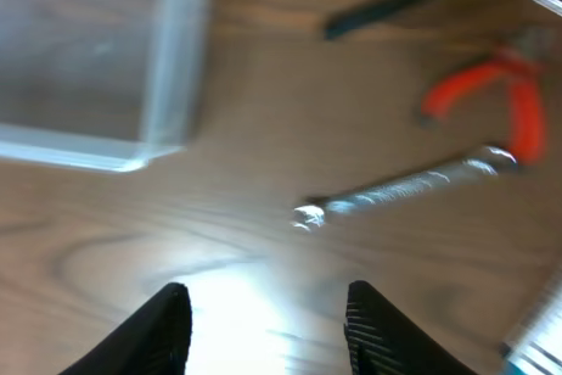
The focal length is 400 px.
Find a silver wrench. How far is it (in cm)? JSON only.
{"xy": [488, 162], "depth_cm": 29.7}
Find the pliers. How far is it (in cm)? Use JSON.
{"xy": [512, 65], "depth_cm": 29.2}
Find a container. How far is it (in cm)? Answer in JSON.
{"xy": [39, 44], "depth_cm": 35.2}
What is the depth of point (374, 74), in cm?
30.8
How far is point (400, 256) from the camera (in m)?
0.312
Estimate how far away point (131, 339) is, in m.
0.065
